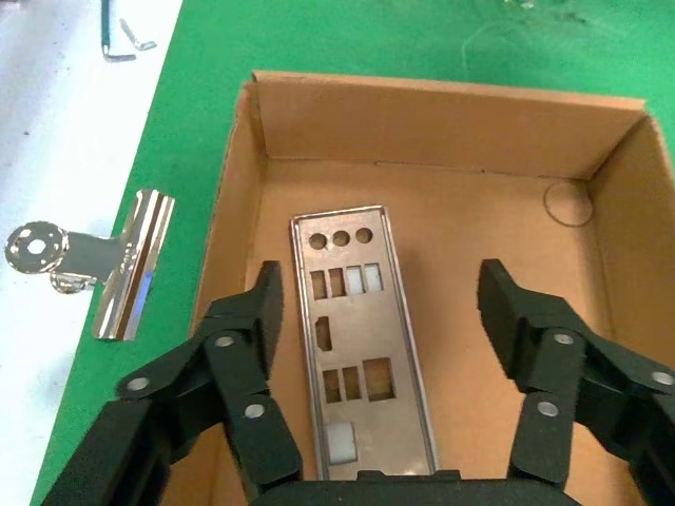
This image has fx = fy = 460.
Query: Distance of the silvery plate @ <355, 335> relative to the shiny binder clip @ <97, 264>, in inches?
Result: 5
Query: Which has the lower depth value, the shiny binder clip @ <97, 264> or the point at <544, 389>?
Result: point at <544, 389>
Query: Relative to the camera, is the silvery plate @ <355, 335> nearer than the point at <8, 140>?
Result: yes
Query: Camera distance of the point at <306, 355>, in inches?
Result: 8
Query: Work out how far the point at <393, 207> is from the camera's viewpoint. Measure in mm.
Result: 232
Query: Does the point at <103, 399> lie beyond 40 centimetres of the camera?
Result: no
